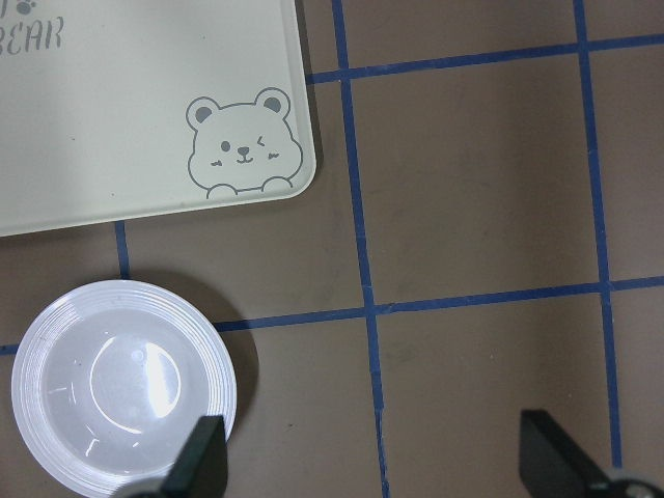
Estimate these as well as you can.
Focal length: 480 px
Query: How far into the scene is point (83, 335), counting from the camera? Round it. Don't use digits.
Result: forty-eight centimetres
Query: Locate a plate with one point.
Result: (118, 389)
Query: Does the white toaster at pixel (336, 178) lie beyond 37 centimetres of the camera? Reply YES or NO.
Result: not in this picture
